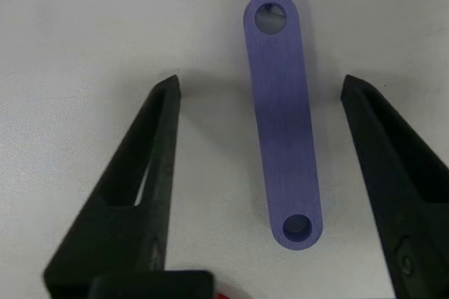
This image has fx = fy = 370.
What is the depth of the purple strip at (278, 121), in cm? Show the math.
Actual size: about 1.8 cm
Edge pixels: (257, 124), (310, 117)
Apparent size = sqrt((310 - 257)^2 + (124 - 117)^2) = 53 px
Distance = focal length * actual size / apparent size = 370 * 1.8 / 53 = 12.6 cm
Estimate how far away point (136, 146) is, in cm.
8.7
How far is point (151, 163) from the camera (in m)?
0.085
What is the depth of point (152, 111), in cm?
9.9
